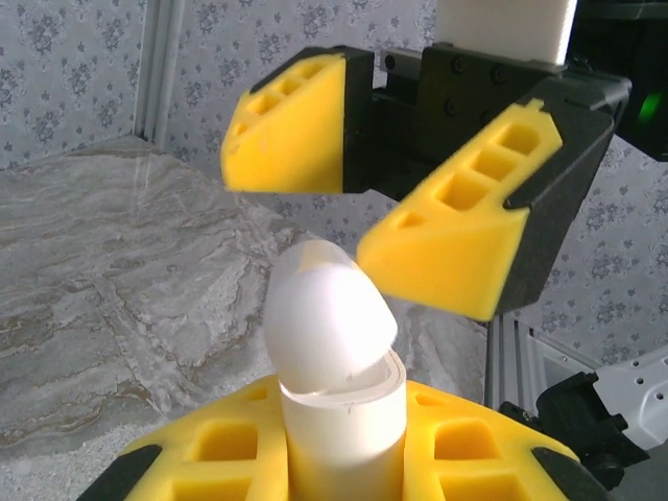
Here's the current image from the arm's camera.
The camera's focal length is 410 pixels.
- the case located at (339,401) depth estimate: 6.1 centimeters
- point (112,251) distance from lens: 50.3 centimeters
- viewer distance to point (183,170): 70.4 centimeters
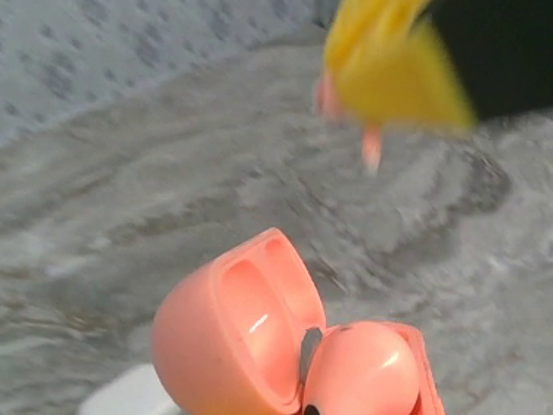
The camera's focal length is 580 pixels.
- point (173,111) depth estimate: 67.6 centimeters
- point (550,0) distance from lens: 13.4 centimeters
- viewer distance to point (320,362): 7.2 centimeters
